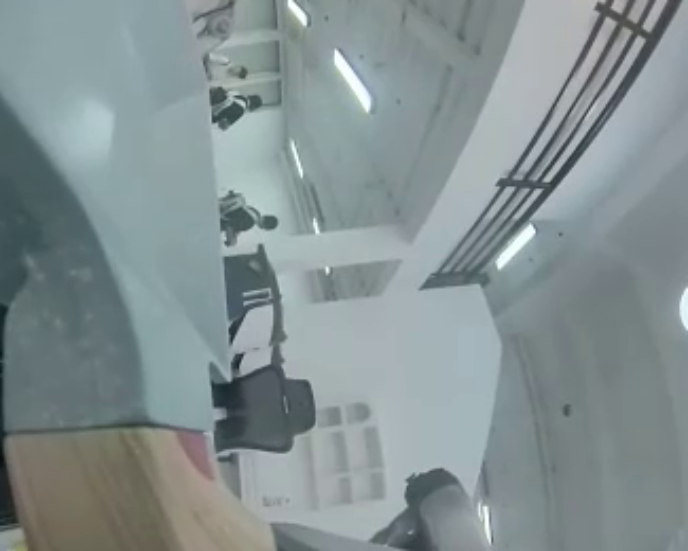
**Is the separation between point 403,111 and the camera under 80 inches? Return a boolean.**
False

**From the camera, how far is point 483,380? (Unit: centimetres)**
359.9 centimetres.

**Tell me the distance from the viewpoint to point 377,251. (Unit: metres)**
3.273 metres.

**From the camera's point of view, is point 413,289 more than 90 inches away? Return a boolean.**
True

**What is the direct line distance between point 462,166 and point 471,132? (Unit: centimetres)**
30.1 centimetres.

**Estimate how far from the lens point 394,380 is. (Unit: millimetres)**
3304 millimetres.

